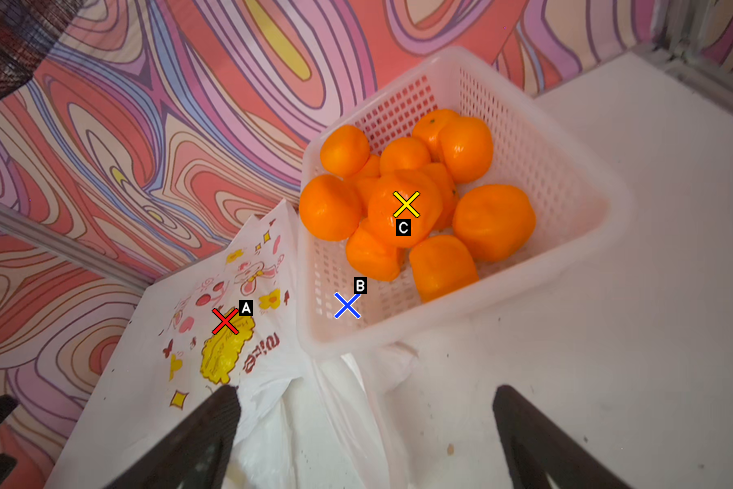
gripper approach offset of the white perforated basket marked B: 0.18 m
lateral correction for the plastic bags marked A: left
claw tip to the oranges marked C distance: 0.20 m
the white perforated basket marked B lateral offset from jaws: left: 0.02 m
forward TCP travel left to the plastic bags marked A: 0.25 m
